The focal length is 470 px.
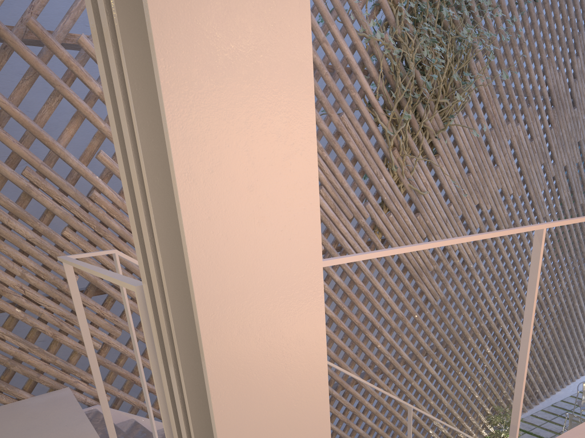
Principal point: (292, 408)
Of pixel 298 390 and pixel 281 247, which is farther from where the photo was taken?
pixel 298 390

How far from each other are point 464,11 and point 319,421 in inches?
110

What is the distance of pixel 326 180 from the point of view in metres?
2.17

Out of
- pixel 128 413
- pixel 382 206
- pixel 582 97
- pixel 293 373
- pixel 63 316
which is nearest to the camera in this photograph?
pixel 293 373

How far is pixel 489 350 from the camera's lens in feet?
11.7

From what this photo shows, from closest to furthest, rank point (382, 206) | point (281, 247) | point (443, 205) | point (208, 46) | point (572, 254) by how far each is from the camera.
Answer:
point (208, 46) < point (281, 247) < point (382, 206) < point (443, 205) < point (572, 254)

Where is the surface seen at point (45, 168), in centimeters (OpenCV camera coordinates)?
(-77, -75, 147)

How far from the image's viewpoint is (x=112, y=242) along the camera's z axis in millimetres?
1663

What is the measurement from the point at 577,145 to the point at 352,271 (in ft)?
8.18

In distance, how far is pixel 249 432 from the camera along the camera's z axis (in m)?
0.52

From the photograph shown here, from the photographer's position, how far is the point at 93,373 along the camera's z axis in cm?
112

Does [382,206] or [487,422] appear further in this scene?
[487,422]

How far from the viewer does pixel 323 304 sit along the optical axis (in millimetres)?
521

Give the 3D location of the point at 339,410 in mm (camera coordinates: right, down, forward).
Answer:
(273, 19, 2754)

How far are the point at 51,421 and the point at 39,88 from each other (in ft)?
7.67

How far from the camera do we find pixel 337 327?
8.44 feet

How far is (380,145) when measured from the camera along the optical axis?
2340 millimetres

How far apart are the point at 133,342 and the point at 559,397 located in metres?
4.47

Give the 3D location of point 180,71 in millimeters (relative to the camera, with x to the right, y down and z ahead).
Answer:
(-89, -268, 374)

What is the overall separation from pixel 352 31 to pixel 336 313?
48.4 inches

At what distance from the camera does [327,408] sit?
0.57m

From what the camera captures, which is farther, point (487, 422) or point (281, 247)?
point (487, 422)

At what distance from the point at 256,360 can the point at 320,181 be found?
6.41 feet
